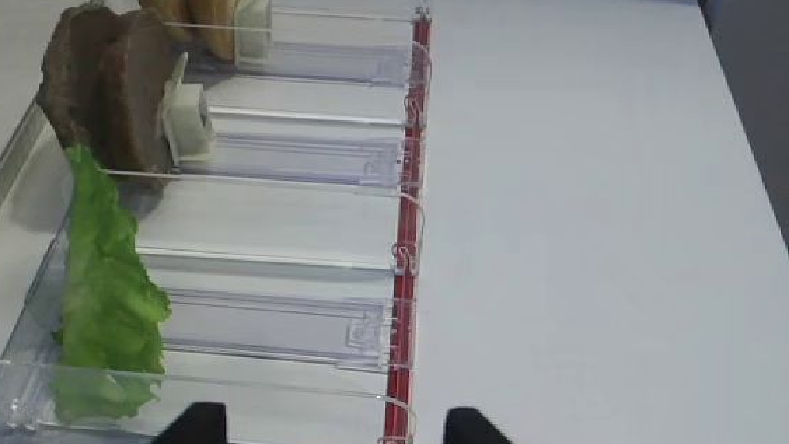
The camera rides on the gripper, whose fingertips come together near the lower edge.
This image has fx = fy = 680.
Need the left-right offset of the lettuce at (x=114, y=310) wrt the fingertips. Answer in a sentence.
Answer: To line the gripper up with the lettuce at (x=114, y=310), it needs to move 0.089 m to the left.
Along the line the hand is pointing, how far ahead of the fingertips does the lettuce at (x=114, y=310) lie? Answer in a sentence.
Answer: Depth-wise, along the approach, the lettuce at (x=114, y=310) lies in front of the fingers by 0.144 m.
